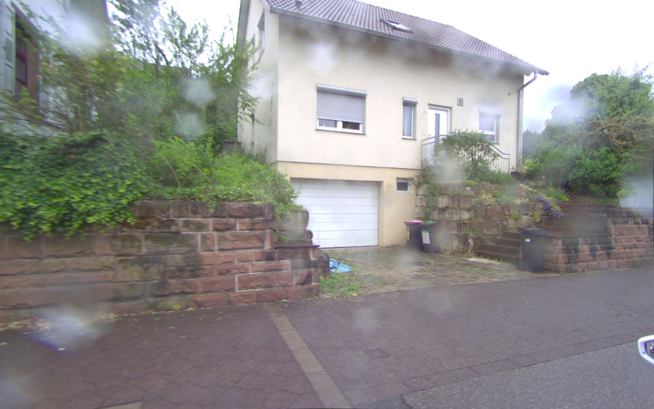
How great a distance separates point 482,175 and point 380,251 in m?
4.18

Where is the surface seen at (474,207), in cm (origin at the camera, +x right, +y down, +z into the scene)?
(439, 1, 1013)

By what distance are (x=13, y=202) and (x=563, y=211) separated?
1268 centimetres

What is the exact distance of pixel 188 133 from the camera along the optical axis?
7730 mm

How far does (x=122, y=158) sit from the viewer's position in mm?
4368

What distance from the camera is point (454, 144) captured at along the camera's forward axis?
10967mm

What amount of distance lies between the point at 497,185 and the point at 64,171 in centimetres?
1110

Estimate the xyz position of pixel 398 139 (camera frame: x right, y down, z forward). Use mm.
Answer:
(2338, -2200, 11418)

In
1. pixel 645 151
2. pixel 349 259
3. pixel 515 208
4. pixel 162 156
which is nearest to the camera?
pixel 162 156

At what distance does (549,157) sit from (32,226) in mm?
14575

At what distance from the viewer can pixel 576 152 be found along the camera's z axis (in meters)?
11.8

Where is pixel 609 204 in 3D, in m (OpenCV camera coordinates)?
(8.02, -0.07, 9.61)

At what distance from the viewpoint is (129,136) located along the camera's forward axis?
14.7 feet

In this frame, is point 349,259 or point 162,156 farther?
point 349,259

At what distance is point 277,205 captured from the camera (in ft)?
19.6

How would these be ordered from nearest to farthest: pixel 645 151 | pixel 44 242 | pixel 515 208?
pixel 44 242 < pixel 515 208 < pixel 645 151

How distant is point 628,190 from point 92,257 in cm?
1270

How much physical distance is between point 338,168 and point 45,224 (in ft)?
25.7

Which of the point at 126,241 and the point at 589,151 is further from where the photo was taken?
the point at 589,151

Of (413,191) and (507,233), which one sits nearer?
(507,233)

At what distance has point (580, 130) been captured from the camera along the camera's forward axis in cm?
1243

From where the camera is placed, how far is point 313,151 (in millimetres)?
10254

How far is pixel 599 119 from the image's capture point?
40.7 feet
